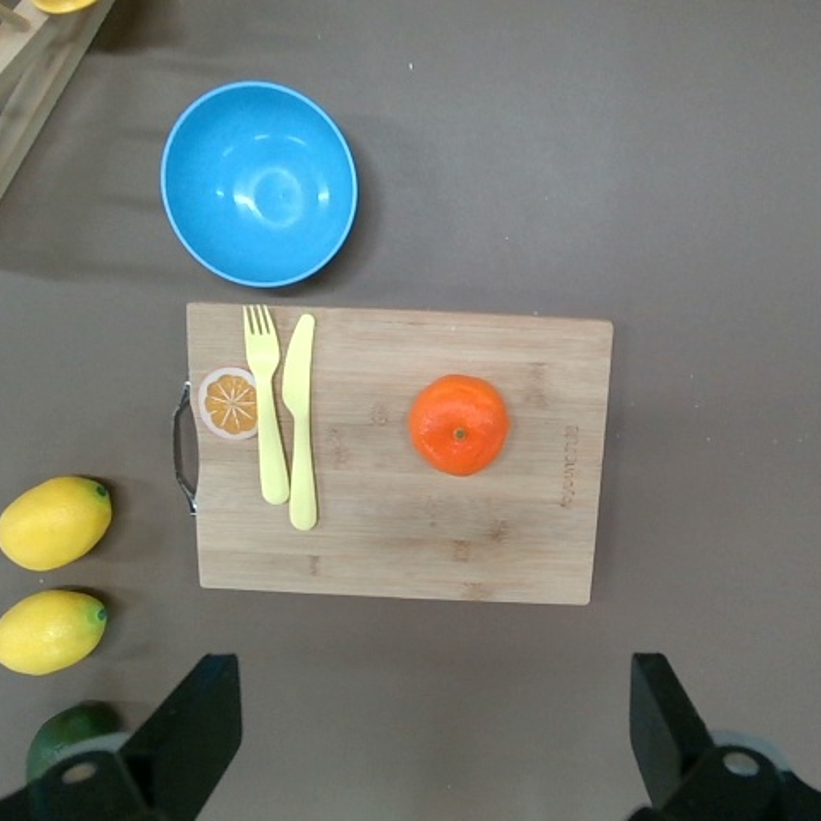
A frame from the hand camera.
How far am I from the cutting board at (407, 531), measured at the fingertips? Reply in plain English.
My estimate: 15.3 inches.

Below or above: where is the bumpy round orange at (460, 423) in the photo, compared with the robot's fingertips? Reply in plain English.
The bumpy round orange at (460, 423) appears above the robot's fingertips in the photo.

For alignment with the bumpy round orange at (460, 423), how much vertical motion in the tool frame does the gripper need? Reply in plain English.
Jog 1.2 inches up.

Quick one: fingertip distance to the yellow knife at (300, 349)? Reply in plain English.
About 15.5 inches straight-line.

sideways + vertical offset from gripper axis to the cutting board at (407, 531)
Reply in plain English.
Go 1.9 inches left and 2.6 inches down.

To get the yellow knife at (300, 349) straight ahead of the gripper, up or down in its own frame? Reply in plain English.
Move the gripper up.

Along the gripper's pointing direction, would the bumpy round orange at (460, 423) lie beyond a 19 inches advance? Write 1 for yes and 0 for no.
0

